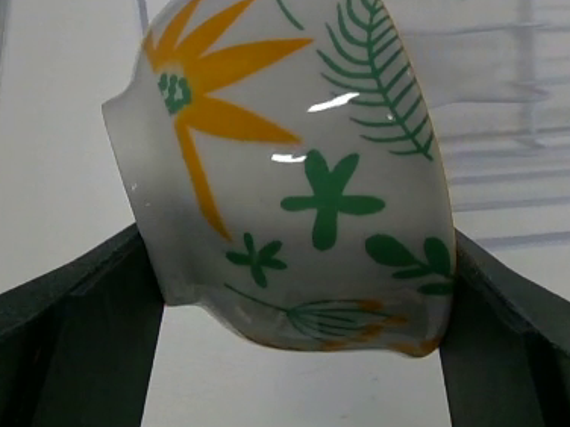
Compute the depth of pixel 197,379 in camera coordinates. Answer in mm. 420
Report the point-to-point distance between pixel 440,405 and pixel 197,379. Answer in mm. 169
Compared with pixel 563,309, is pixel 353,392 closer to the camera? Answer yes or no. no
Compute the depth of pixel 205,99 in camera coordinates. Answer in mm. 110
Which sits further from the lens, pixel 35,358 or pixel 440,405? pixel 440,405
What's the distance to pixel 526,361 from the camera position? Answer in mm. 78
